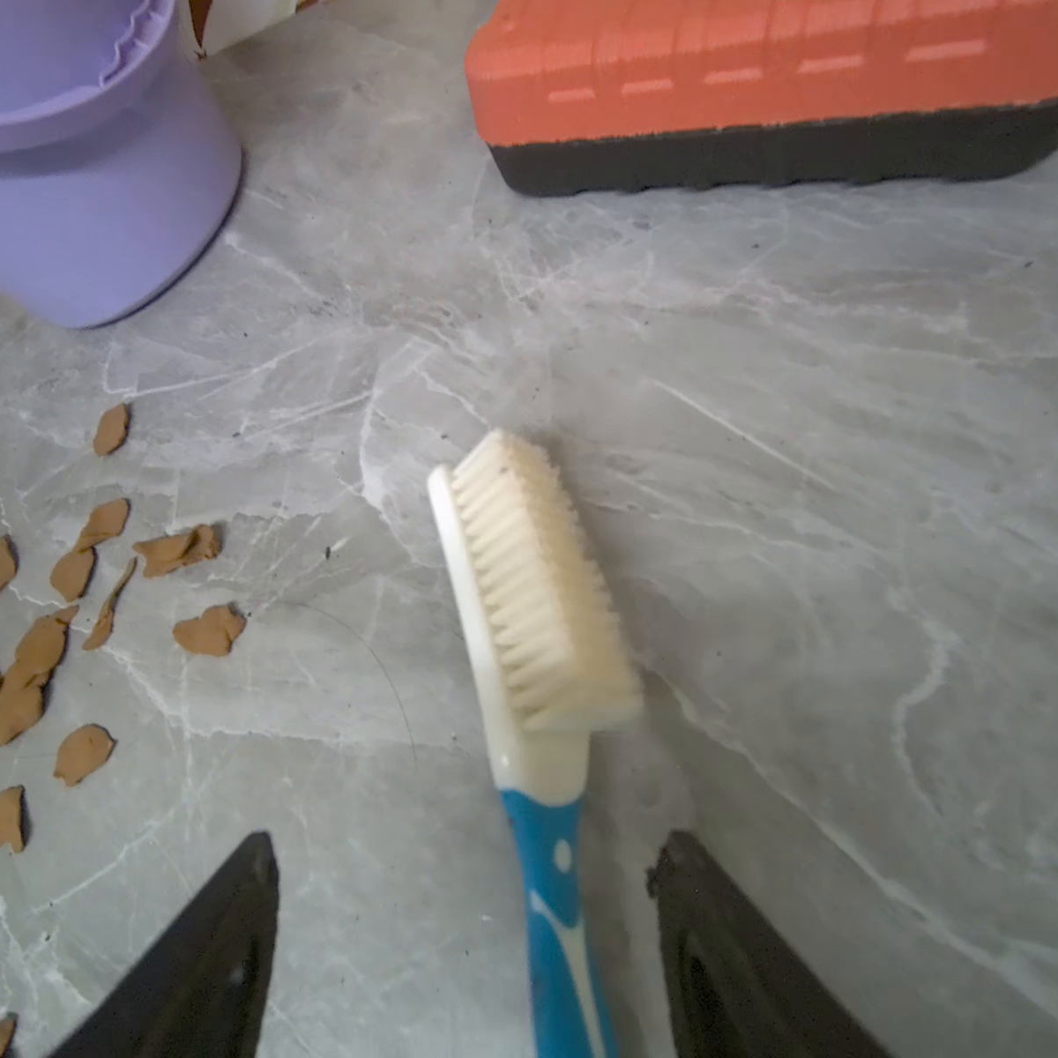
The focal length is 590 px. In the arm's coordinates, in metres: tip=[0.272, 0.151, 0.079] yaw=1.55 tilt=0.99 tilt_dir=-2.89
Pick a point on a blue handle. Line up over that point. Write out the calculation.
Blue handle: at (552, 868)
Spot straight below the gripper: (540, 862)
Gap right in the image ≈ 0.003 m
Gap up in the image ≈ -0.001 m
Image right, in the arm's axes = (cos(yaw), sin(yaw)) = (cos(1.55), sin(1.55)) = (0.021, 1.000)
Image up, in the arm's axes = (-sin(yaw), cos(yaw)) = (-1.000, 0.021)
Move = gap right · image right + gap up · image up = 0.003 · (0.021, 1.000) + (-0.001) · (-1.000, 0.021) = (0.001, 0.003) m
New position = tip + move = (0.272, 0.151) + (0.001, 0.003) = (0.273, 0.154) m
Distance to move = √(0.001² + 0.003²) = 0.003 m
Lined up before the move (within 0.02 m)? 0.003 < 0.02, so yes
